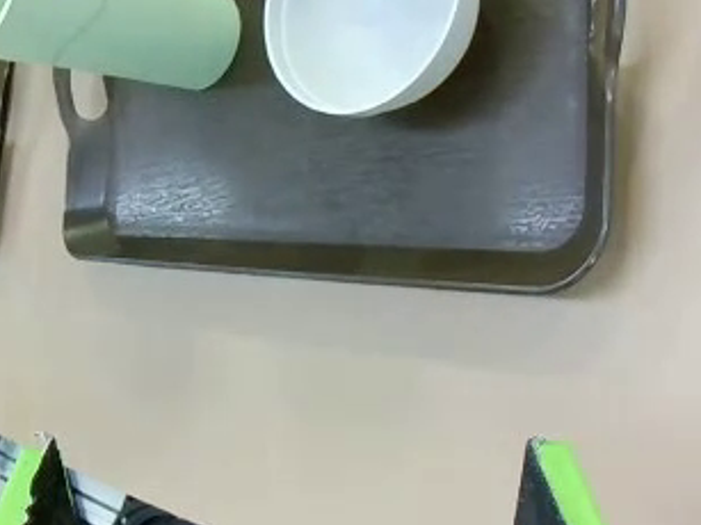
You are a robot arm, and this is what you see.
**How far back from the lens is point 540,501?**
0.127 m

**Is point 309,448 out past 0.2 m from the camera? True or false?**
true

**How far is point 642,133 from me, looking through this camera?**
0.343 m

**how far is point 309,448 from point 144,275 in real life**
0.177 m

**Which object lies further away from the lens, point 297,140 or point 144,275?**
point 144,275

